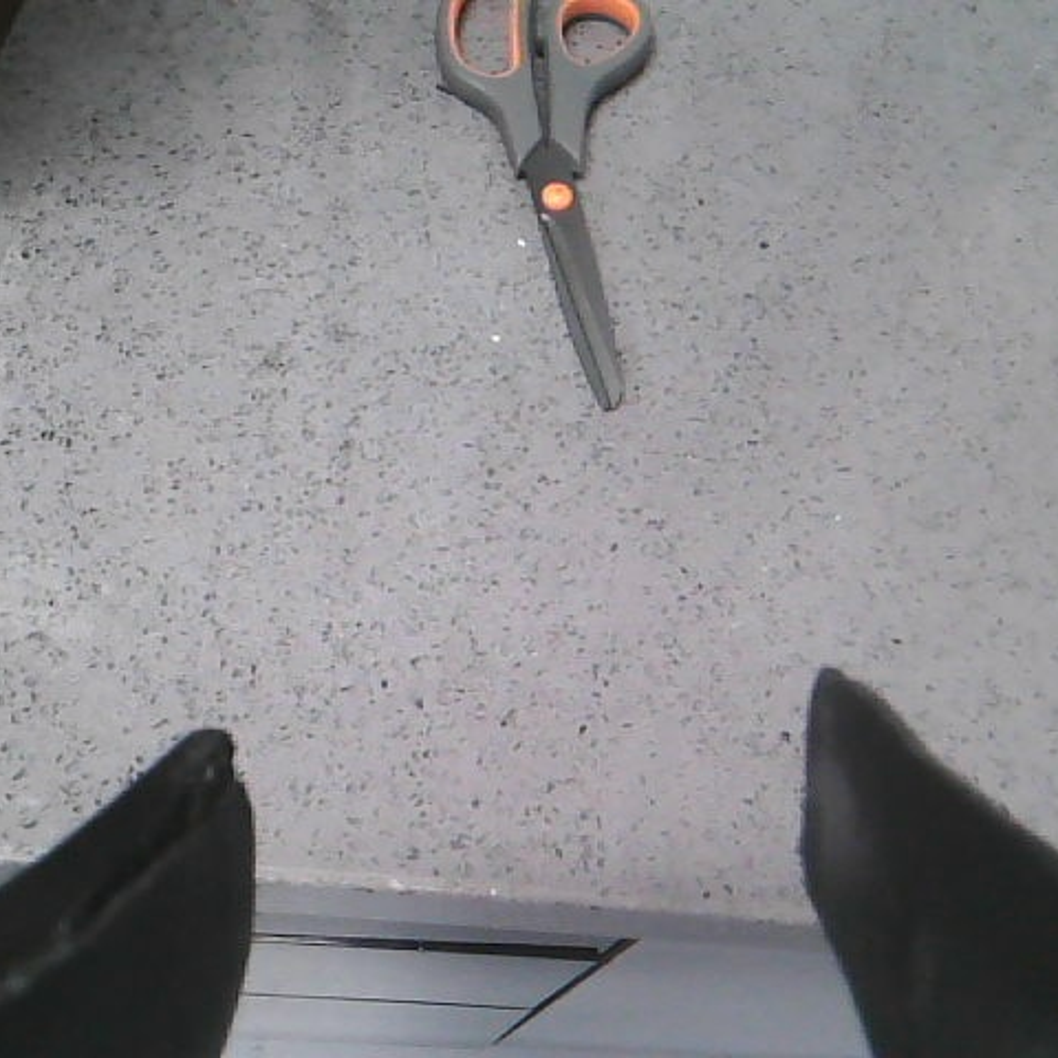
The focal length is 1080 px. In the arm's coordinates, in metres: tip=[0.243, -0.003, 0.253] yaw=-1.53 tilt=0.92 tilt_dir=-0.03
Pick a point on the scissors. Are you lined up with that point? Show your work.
Scissors: at (543, 100)
Where the gripper would land if lowered vertically: (476, 999)
Gap right in the picture ≈ 0.020 m
Gap up in the picture ≈ 0.285 m
Picture right, in the arm's axes = (cos(yaw), sin(yaw)) = (cos(-1.53), sin(-1.53)) = (0.041, -0.999)
Picture up, in the arm's axes = (-sin(yaw), cos(yaw)) = (0.999, 0.041)
Move = gap right × picture right + gap up × picture up = 0.020 × (0.041, -0.999) + 0.285 × (0.999, 0.041) = (0.286, -0.008) m
New position = tip + move = (0.243, -0.003) + (0.286, -0.008) = (0.529, -0.011) m
Distance to move = √(0.286² + (-0.008)²) = 0.286 m
Lined up (within 0.02 m)? 0.286 ≥ 0.02, so no
